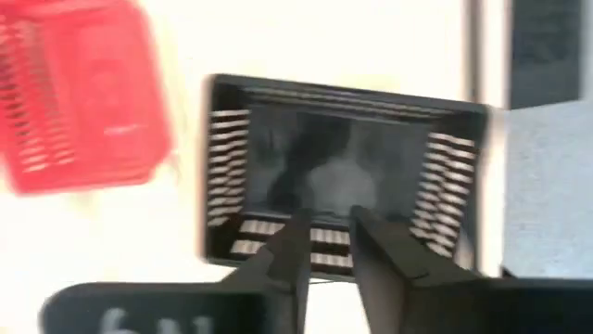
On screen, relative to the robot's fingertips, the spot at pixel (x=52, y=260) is lower.
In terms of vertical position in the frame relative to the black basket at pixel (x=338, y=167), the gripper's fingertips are further down.
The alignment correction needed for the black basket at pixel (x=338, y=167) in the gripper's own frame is 21mm right and 33mm down.
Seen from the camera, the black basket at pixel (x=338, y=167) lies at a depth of 254mm.
